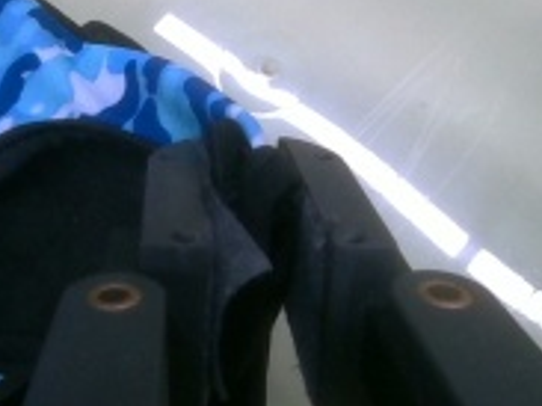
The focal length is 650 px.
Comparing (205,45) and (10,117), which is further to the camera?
(205,45)

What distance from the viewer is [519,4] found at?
0.170 meters

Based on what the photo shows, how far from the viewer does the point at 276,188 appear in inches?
3.60

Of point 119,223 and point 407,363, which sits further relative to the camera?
point 119,223

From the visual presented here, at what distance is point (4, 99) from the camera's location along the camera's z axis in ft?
0.318

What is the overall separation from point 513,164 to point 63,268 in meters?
0.114

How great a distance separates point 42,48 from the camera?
10.0 centimetres

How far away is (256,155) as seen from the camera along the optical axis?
9.4cm

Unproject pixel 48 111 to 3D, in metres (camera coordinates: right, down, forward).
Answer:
(-0.034, -0.014, 0.096)

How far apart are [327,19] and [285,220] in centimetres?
10.1

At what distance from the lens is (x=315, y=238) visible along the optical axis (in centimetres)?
8.0

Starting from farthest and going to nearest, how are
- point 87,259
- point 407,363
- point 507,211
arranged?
point 507,211 → point 87,259 → point 407,363

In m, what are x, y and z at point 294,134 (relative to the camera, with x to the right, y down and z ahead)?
(0.006, -0.018, 0.168)

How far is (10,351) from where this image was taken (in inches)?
3.23

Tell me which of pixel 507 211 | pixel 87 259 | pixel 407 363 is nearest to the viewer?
pixel 407 363

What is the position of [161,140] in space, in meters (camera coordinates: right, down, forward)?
(-0.017, -0.010, 0.098)

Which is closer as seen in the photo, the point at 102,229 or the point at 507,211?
the point at 102,229

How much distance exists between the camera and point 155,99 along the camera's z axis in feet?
0.317

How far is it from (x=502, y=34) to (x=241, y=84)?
67 millimetres

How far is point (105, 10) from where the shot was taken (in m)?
0.181

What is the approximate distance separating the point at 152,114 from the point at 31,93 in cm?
2.0

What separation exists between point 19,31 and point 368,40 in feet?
0.319
